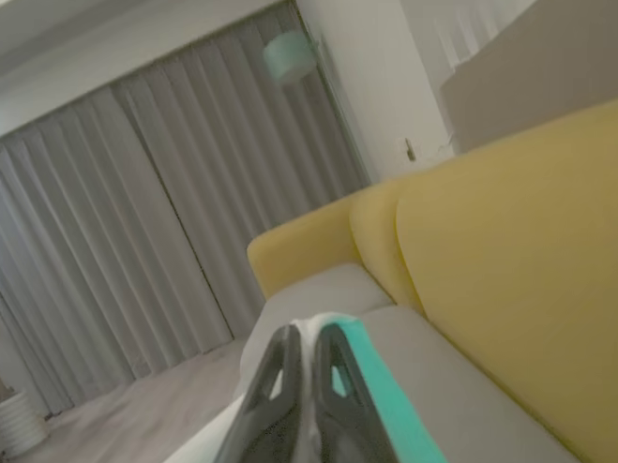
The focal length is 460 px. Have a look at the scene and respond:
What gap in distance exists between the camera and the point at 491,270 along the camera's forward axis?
26.52 inches

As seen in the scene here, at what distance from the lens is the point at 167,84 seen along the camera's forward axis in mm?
3559

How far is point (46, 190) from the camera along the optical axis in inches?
139.07

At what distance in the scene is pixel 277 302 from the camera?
2.265 metres

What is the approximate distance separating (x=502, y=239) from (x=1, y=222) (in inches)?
153.91

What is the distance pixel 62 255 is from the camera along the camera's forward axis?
355.3cm

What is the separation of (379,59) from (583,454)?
182.0 cm

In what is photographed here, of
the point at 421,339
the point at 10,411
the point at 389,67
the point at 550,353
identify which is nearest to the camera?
the point at 550,353

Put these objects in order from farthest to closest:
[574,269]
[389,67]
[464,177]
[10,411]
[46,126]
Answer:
[46,126], [10,411], [389,67], [464,177], [574,269]

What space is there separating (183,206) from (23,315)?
1.548 meters

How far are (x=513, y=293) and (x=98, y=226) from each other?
349.3cm

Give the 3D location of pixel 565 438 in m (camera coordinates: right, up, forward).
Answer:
(0.327, -0.261, 0.554)

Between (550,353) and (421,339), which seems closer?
(550,353)

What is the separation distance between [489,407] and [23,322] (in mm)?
3899

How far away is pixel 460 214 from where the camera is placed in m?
0.762

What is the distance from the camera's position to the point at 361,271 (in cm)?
223.3

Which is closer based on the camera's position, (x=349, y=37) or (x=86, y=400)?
(x=349, y=37)

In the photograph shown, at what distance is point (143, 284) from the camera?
11.795 feet

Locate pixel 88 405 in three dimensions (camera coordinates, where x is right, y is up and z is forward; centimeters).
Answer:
(-173.0, -135.4, 343.2)

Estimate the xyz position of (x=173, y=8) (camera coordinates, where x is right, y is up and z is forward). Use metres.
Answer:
(-0.953, 1.542, 3.467)

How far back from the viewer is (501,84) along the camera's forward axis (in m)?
1.174

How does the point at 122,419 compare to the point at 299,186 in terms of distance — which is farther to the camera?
the point at 299,186

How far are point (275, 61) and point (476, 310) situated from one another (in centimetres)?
263.6
